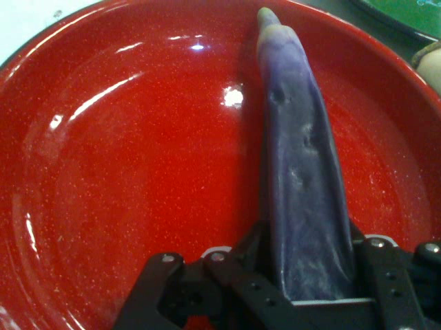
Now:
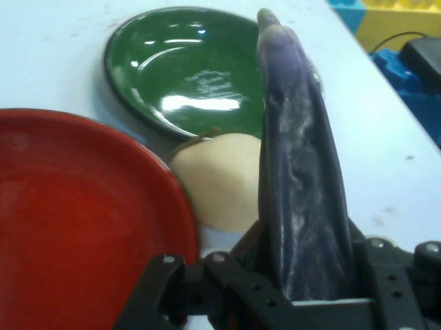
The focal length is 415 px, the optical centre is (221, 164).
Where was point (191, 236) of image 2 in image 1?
out of view
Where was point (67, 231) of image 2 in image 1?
hidden
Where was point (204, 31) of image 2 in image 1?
out of view
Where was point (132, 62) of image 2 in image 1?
out of view
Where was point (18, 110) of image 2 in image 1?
out of view
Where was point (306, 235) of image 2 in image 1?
moved
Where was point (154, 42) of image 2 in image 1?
out of view
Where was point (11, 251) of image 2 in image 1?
[226, 165]
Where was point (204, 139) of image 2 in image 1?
out of view
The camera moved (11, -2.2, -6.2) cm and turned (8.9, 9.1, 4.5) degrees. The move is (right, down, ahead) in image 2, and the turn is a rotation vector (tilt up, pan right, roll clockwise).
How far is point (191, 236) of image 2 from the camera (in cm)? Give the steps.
In image 1: out of view, so can't triangulate
Depth: about 28.3 cm
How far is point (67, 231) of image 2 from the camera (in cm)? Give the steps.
In image 1: hidden, so can't triangulate
Depth: about 30.2 cm
